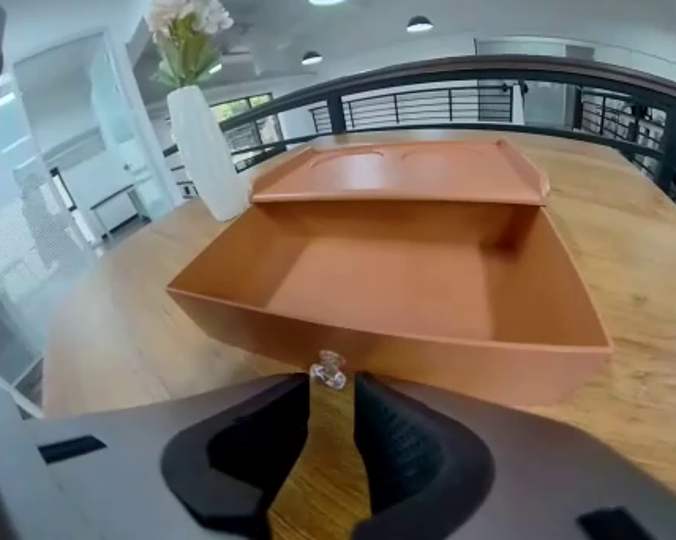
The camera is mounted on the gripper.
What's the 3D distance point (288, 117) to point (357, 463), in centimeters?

648.8cm

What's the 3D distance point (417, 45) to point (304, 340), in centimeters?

613.5cm

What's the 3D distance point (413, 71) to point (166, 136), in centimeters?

493.6cm

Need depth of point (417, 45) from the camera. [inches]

144.5in

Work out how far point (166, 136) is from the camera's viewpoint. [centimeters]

355.8cm

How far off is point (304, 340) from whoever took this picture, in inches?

4.9in

